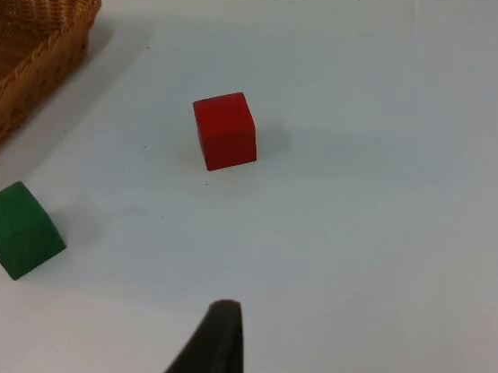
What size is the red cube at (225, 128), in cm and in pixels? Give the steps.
Physical span ≈ 6.7 cm
Endpoints: (219, 96), (233, 165)
Span in pixels = √((233 − 219)² + (165 − 96)²) = 70 px
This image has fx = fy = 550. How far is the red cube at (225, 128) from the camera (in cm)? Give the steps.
Distance = focal length × physical span / span in pixels = 550 × 6.7 / 70 = 52.6 cm
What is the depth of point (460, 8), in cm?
68.2
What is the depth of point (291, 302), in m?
0.430
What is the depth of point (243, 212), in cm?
49.0
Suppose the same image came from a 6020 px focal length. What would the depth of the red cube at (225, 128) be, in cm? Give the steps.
Distance = focal length × physical span / span in pixels = 6020 × 6.7 / 70 = 576.2 cm
